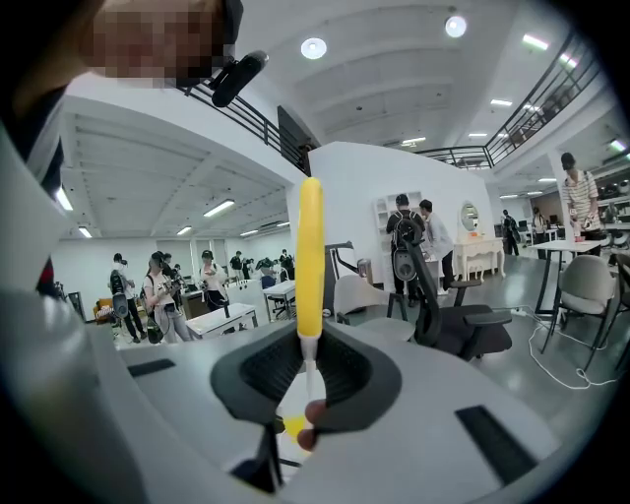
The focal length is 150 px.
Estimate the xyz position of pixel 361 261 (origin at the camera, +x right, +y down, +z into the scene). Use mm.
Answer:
(898, 230, 2685)

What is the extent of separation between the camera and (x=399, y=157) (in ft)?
8.414

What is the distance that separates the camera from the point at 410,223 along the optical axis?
2.382 ft

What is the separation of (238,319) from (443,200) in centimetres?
378.4

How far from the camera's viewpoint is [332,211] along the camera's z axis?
321.6cm

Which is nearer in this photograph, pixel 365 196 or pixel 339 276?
pixel 339 276

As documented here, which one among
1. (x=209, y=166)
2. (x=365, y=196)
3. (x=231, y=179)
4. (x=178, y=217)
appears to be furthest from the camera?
(x=178, y=217)

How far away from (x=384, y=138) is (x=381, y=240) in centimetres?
600.6

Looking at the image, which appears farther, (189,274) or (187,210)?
(189,274)

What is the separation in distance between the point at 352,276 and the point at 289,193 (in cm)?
224.3

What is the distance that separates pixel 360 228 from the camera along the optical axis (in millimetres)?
2938

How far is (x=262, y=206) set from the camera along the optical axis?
4.146m

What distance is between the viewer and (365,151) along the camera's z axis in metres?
2.838

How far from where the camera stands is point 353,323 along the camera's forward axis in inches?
70.54

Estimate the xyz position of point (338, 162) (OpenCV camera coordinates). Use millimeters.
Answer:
(563, -1969, 3101)

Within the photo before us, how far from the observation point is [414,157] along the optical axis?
2.437 meters

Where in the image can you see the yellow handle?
(310,251)

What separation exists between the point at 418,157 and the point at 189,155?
4077mm
